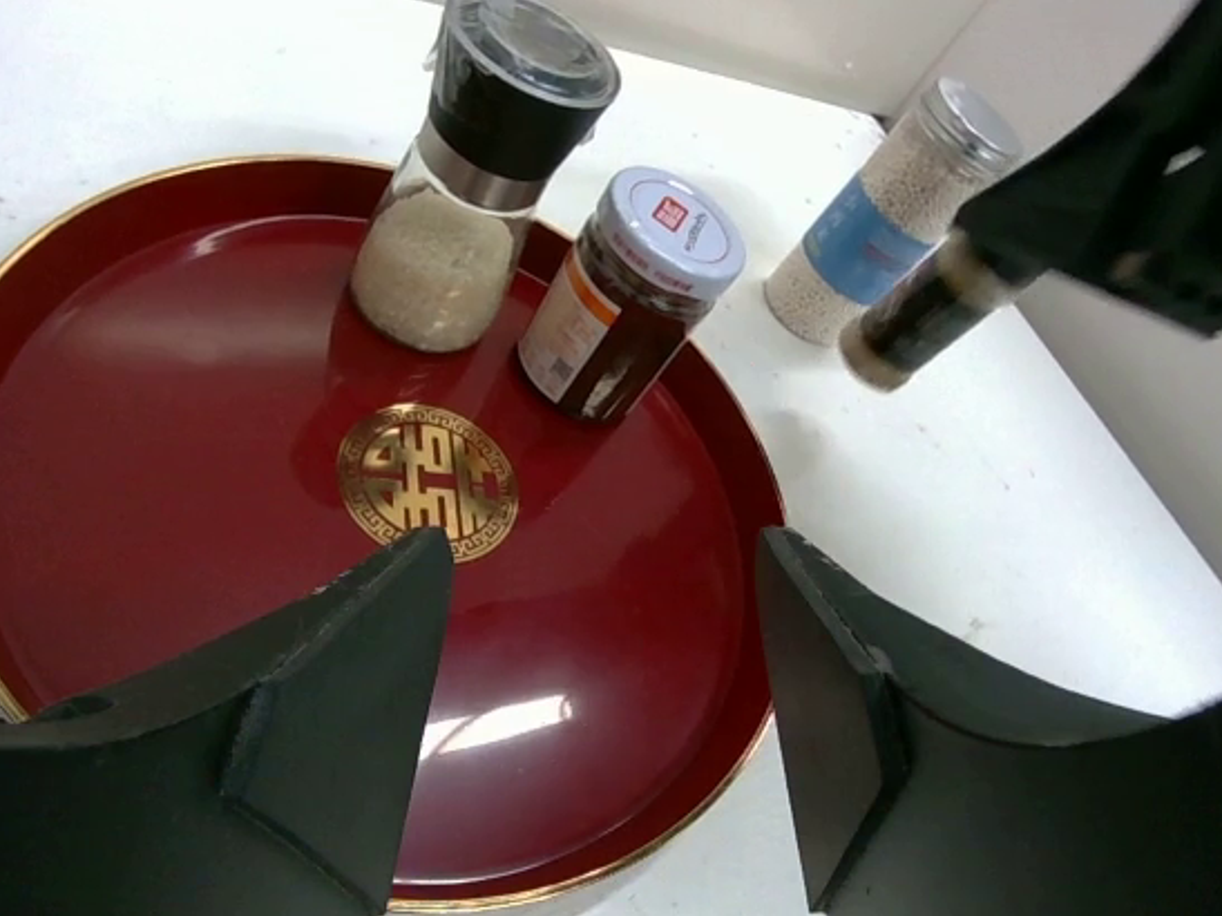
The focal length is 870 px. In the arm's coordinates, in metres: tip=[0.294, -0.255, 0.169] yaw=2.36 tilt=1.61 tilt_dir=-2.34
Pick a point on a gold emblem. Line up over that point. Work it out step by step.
Gold emblem: at (427, 479)
Going straight down, the gripper lands at: (359, 821)
Offset right in the picture ≈ 0.000 m
Offset up in the picture ≈ 0.124 m
Picture right, in the arm's axes = (cos(yaw), sin(yaw)) = (cos(2.36), sin(2.36)) = (-0.710, 0.704)
Picture up, in the arm's axes = (-sin(yaw), cos(yaw)) = (-0.704, -0.710)
Move = offset right × picture right + offset up × picture up = 0.000 × (-0.710, 0.704) + 0.124 × (-0.704, -0.710) = (-0.087, -0.088) m
Goal = tip + move = (0.294, -0.255) + (-0.087, -0.088) = (0.207, -0.343) m
Distance to move = √((-0.087)² + (-0.088)²) = 0.124 m
Already lined up (within 0.02 m)? 0.124 ≥ 0.02, so no
